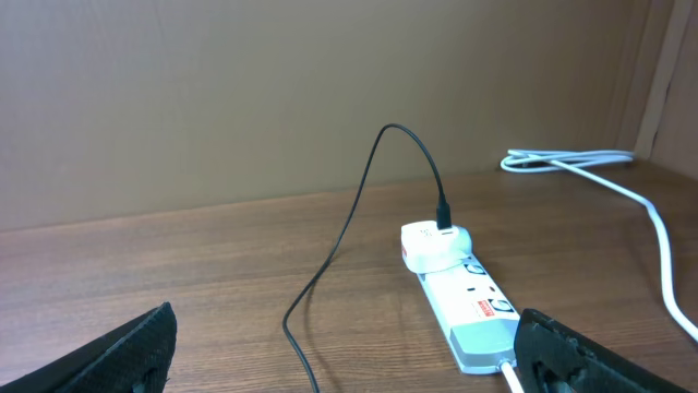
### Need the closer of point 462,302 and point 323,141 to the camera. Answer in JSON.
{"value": "point 462,302"}

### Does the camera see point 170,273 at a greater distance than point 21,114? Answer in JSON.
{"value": false}

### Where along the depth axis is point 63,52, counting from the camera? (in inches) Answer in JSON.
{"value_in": 20.5}

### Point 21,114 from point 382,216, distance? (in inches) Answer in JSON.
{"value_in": 23.3}

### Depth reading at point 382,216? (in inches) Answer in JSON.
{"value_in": 20.9}

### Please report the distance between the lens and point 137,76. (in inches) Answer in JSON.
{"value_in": 21.3}

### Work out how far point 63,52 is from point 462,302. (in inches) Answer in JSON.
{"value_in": 25.3}

